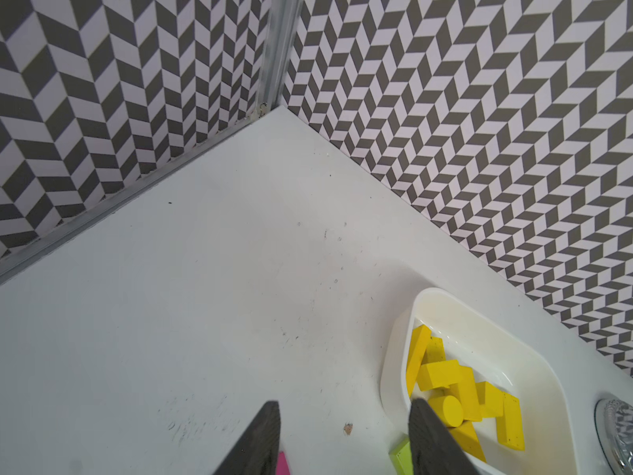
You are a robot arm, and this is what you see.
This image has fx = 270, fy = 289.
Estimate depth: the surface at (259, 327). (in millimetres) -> 294 mm
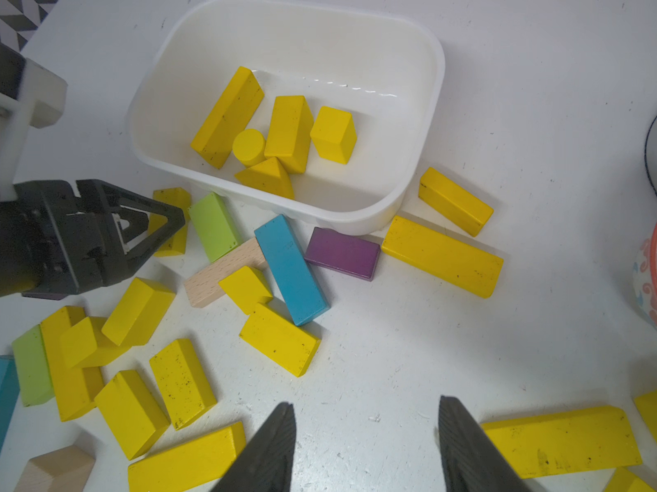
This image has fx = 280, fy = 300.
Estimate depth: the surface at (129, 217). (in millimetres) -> 242 mm
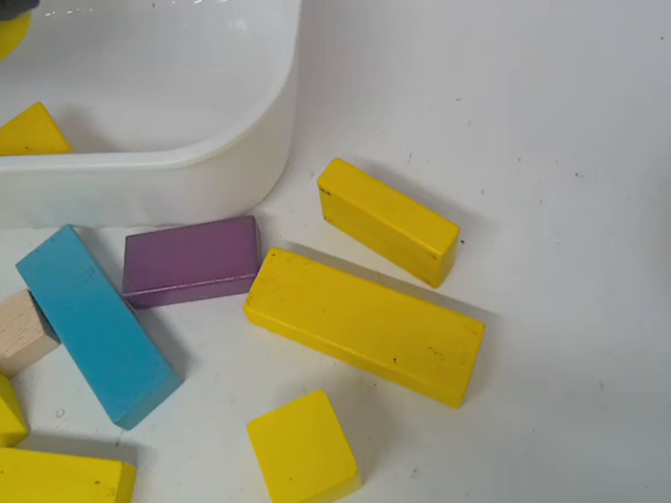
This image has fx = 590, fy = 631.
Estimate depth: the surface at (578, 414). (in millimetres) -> 237 mm
